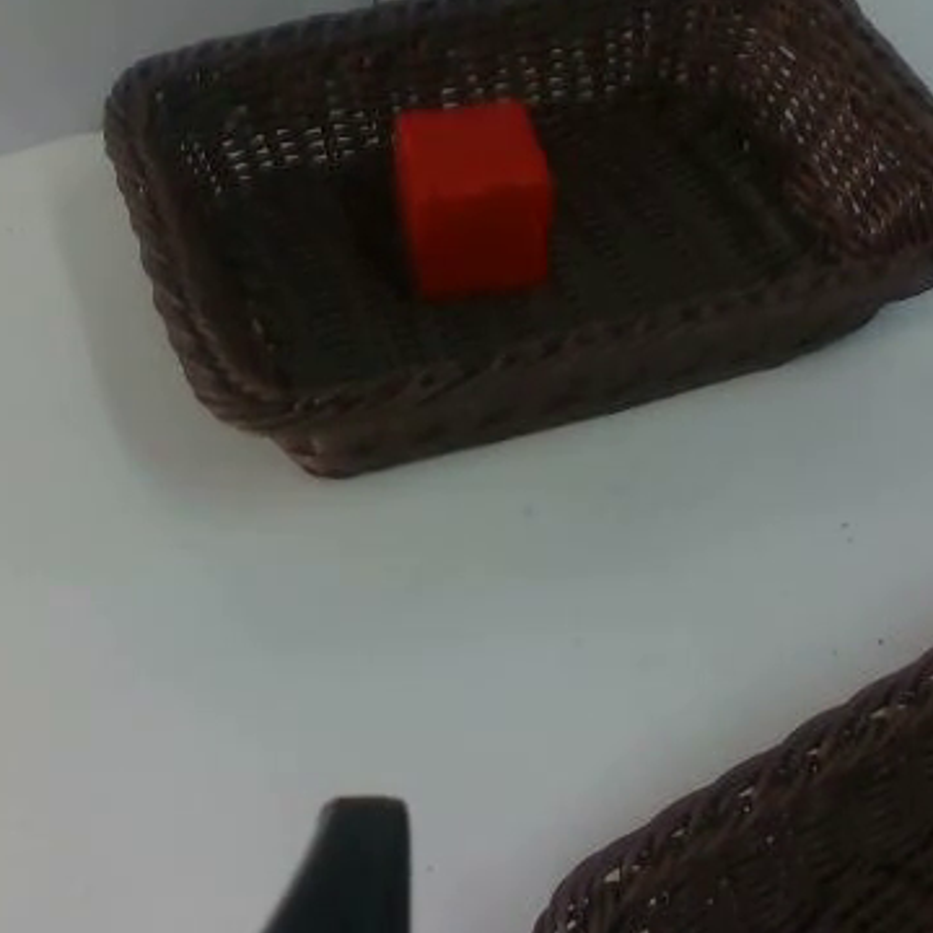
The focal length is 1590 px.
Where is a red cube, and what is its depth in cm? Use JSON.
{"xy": [475, 182], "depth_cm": 56.3}
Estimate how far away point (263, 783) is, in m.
0.50
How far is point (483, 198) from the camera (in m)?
0.56
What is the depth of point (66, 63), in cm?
65.4
